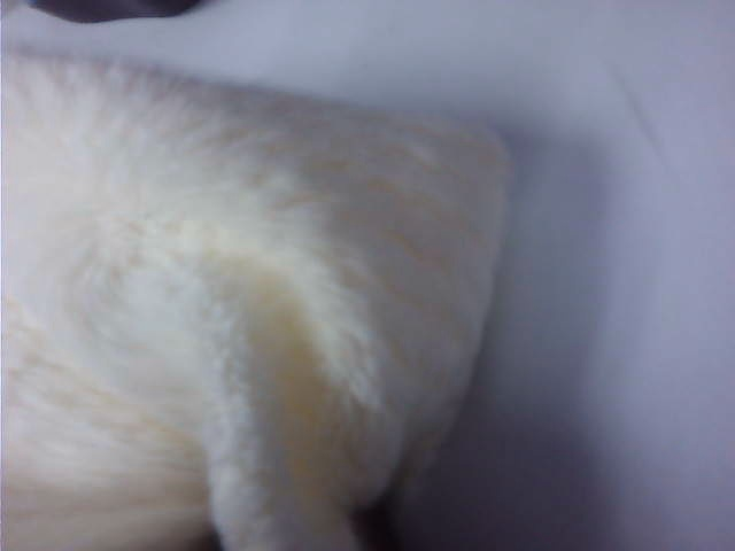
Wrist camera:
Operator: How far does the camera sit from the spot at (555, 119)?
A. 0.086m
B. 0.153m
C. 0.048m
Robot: B
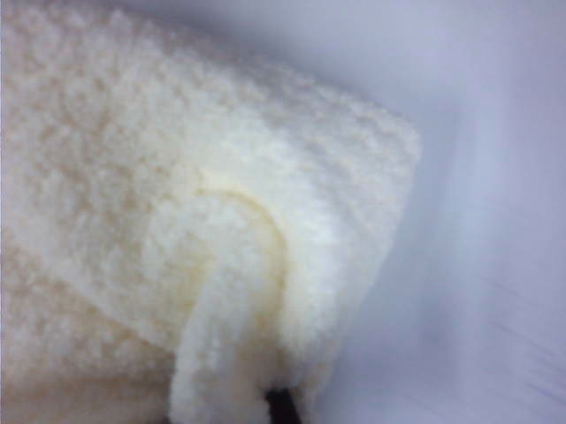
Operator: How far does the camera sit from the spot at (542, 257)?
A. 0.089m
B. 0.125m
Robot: B
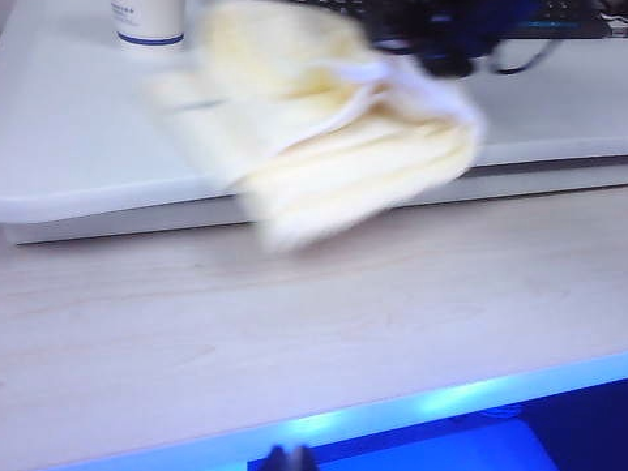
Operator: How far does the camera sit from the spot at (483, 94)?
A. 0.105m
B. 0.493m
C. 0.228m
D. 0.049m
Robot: B
